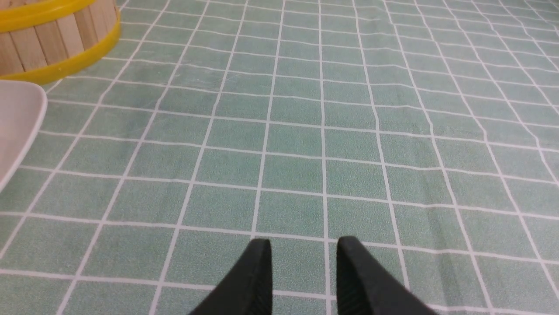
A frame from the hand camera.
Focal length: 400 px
Please report the distance between the lens and the spot at pixel x=238, y=97.
A: 83.7 centimeters
B: 37.3 centimeters
C: 24.9 centimeters
D: 55.9 centimeters
-> B
Is the spot at pixel x=379, y=267 at a shallower depth than the spot at pixel x=38, y=74?
A: Yes
B: No
-> A
Which of the spot at pixel x=166, y=120 and the spot at pixel x=407, y=61 is at the greater distance from the camera?
A: the spot at pixel x=407, y=61
B: the spot at pixel x=166, y=120
-> A
Measure the spot at pixel x=166, y=120 to the spot at pixel x=38, y=74, straight line.
A: 22.4 centimeters
B: 6.6 centimeters
C: 12.1 centimeters
-> C
